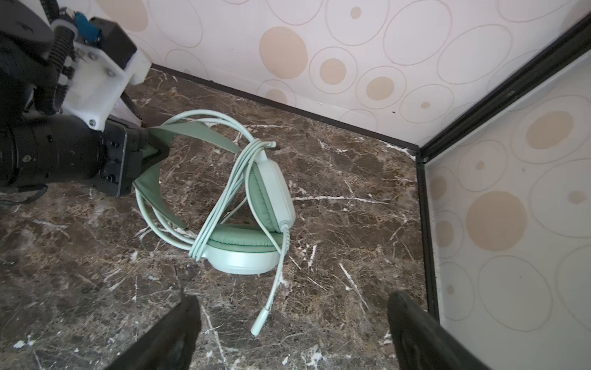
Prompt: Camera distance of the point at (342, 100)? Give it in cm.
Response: 51.1 centimetres

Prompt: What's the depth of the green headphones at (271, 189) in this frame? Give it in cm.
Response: 24.5 centimetres

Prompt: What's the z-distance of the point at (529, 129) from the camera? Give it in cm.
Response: 36.4 centimetres

